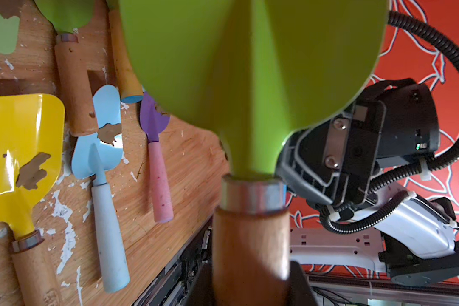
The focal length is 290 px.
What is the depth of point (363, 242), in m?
0.465
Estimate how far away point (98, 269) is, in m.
0.308
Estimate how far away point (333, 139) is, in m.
0.183
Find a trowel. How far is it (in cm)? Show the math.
Pixel: (98, 151)
Endpoints: (94, 96), (104, 289)
Apparent span = sqrt((104 - 94)**2 + (289 - 96)**2) = 193 px
Real span ~ 18.5 cm
Depth = focal length * real span / apparent span = 290 * 18.5 / 193 = 27.8 cm
